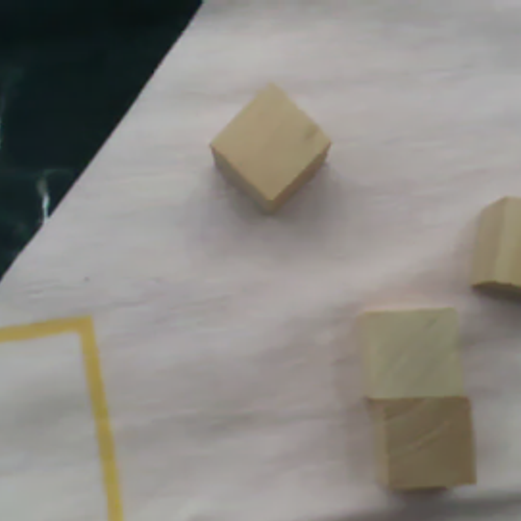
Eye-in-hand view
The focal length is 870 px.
Is the small block located at <421, 425>'s pixel x-coordinate less than half the image width?

no

To hold on to the small block located at <421, 425> for as long as possible while panning, which way should the camera go, left or right?

right

